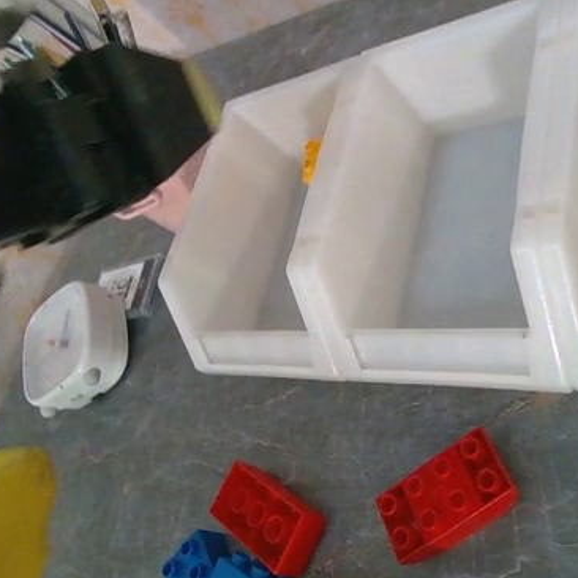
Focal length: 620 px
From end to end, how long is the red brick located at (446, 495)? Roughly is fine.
6 cm.
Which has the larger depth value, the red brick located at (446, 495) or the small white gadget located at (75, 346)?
The small white gadget.
